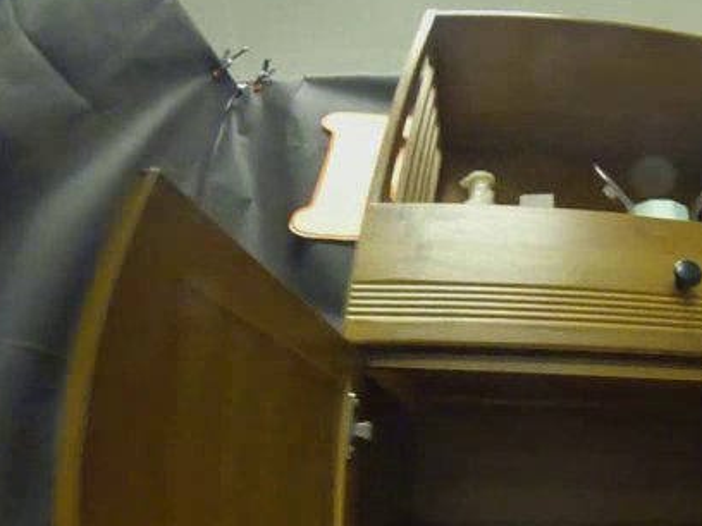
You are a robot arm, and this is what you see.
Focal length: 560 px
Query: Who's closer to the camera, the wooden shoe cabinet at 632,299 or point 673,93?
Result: wooden shoe cabinet at 632,299
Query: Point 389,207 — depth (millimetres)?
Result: 463
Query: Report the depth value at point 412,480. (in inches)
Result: 25.8
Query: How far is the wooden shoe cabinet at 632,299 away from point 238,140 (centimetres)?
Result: 87.2
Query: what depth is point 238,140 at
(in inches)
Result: 41.5
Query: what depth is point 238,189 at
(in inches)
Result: 38.7
